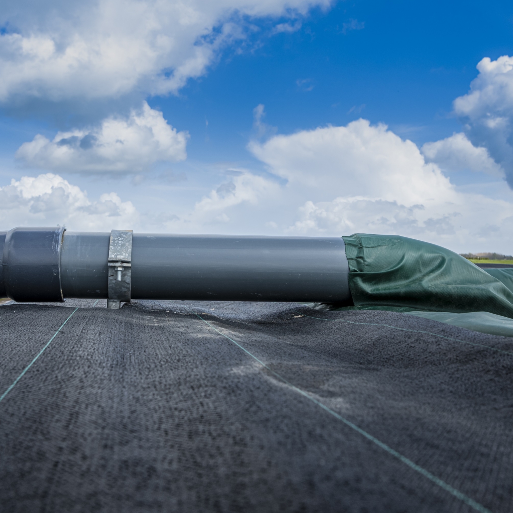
Is the distance from the camera to the spot at [407, 343] greater than the distance to the spot at [489, 302]?
no

Could you estimate how far the grey pipe collar ring @ [120, 268] is from the camera? Reply in plain English.
Looks like 1.42 m.

Is the spot at [108, 403] nearer to the camera than the spot at [433, 302], or the other way round? Reply in plain English.
The spot at [108, 403].

Report the point-to-point distance between the spot at [108, 403] and the grey pipe collar ring @ [120, 268]. Reply in plain English.
Approximately 0.57 m.

